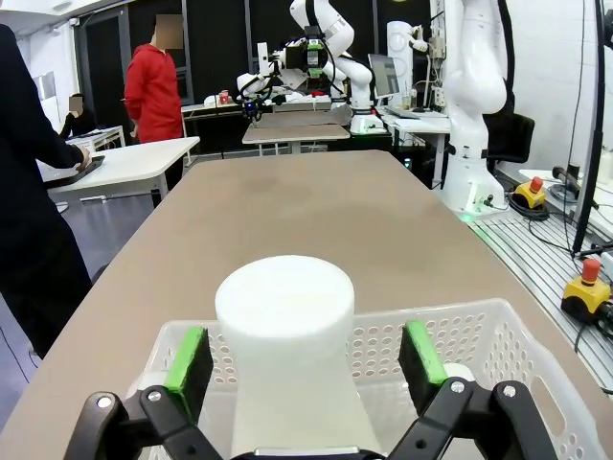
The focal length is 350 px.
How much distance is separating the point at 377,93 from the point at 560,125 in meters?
1.694

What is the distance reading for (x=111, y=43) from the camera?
12.748 ft

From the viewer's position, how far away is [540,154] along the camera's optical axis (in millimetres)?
2713

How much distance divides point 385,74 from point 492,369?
2.883 m

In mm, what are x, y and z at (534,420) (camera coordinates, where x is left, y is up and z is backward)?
(-65, -52, -73)

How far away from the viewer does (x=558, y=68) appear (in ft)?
7.190

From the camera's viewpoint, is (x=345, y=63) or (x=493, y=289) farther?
(x=345, y=63)

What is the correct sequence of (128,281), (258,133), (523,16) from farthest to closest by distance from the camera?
(523,16), (258,133), (128,281)

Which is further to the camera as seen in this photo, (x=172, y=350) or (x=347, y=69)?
(x=347, y=69)

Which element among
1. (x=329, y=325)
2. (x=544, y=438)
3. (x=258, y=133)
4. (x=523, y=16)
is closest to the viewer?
(x=544, y=438)

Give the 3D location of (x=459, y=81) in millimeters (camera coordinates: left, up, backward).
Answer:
(-398, 397, -772)

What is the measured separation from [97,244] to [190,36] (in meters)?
3.099

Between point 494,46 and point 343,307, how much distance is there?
90.1 cm

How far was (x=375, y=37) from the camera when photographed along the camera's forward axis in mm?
4313

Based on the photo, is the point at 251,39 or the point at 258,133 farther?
the point at 251,39

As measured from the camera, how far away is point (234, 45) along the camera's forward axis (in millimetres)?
4151

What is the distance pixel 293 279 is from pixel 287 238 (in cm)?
41.2

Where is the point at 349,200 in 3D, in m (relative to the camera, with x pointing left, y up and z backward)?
(-0.087, 0.069, -0.674)

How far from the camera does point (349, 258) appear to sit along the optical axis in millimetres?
476

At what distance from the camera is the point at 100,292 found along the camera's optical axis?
16.45 inches

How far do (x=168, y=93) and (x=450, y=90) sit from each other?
6.415 feet

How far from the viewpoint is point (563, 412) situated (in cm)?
16.5

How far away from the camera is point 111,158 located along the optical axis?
4.122 ft
